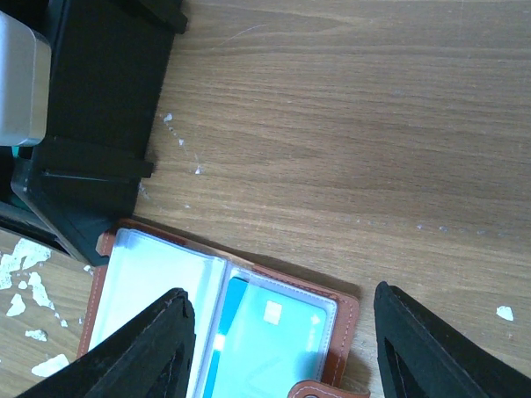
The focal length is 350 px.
[request] From the teal card located at (268, 336), is the black bin located at (106, 90) down or up in the frame?
[reply] up
[request] Direction to move the black bin located at (106, 90) so it's aligned with the gripper (right/left, image frame)?
[reply] right
[request] To bring the black bin located at (106, 90) to the teal card located at (268, 336), is the motion to the right or to the left in the image?
[reply] right
